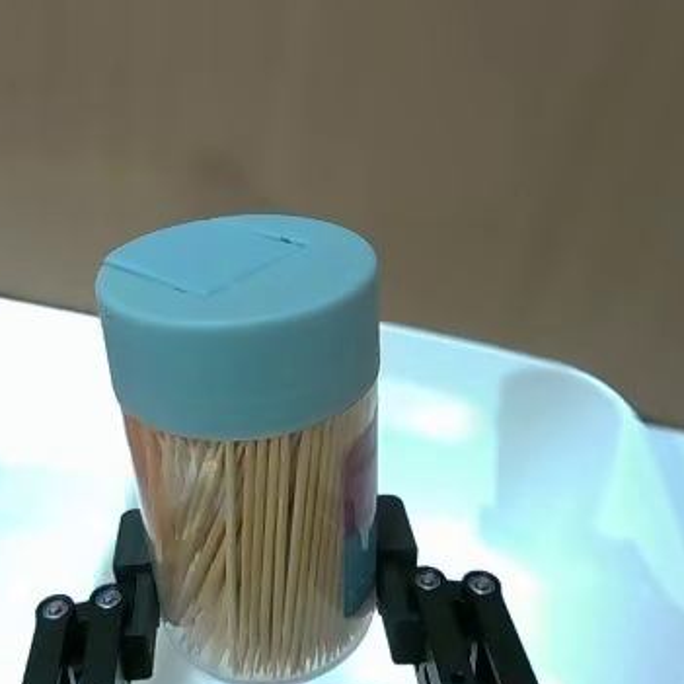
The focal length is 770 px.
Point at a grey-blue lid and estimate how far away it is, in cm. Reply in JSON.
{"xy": [238, 318], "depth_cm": 10.7}
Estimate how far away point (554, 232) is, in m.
0.451
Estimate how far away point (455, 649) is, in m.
0.127
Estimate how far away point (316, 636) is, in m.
0.136
